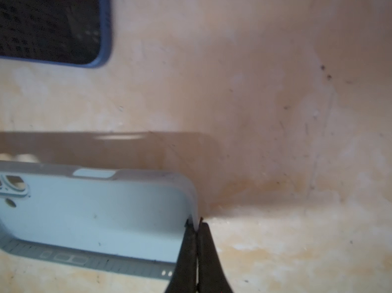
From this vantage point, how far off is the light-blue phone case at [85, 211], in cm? 10.9
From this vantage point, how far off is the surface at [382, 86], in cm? 7.9
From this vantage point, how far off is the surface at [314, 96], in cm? 8.3
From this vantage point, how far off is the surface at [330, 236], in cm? 10.5
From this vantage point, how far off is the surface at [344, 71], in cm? 7.9
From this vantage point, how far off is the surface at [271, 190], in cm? 10.0
